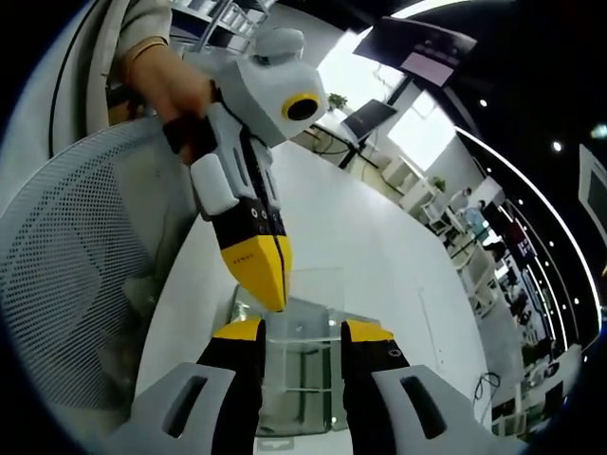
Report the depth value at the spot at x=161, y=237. I'd say 21.4cm.
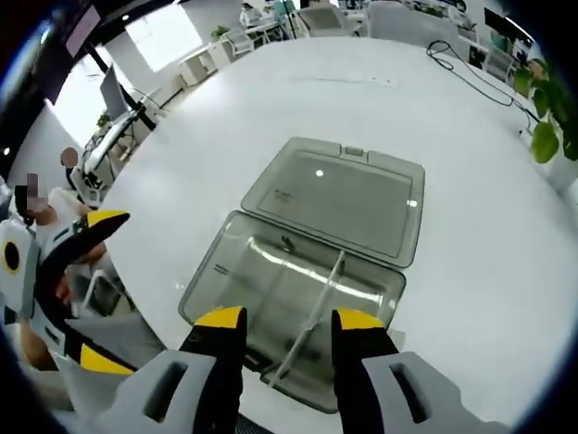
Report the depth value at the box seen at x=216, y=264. I'd say 17.3cm.
